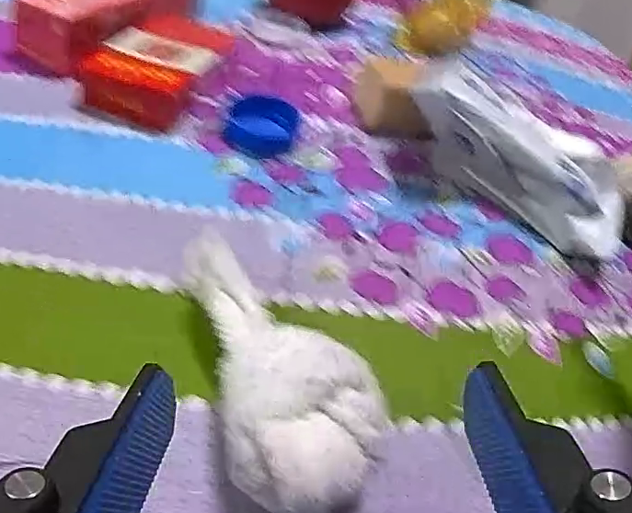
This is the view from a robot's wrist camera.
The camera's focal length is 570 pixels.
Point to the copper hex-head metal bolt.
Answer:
I don't see the copper hex-head metal bolt anywhere in the frame.
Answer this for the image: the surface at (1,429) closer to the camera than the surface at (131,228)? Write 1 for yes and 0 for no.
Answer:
1
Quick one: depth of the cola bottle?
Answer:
I don't see the cola bottle anywhere in the frame.
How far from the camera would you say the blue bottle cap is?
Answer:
11.1in.
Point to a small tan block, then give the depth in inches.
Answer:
(388,97), 11.5in
